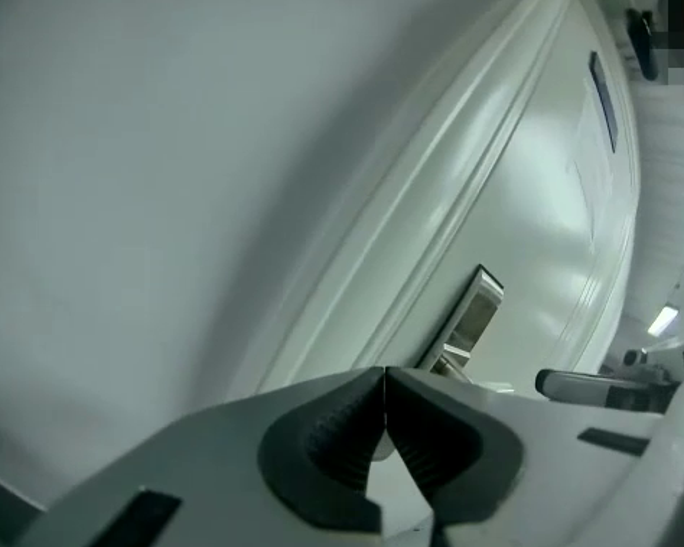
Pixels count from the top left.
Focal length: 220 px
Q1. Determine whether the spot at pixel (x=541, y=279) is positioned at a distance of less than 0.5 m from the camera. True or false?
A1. True.

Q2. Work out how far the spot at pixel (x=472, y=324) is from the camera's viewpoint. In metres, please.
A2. 0.233 m.

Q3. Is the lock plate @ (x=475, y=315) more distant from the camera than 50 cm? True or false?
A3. False.

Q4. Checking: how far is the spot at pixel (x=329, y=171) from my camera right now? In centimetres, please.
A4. 14.1 cm.

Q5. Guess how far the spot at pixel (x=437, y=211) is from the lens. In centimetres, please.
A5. 16.9 cm.

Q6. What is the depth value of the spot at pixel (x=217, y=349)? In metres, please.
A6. 0.157 m.

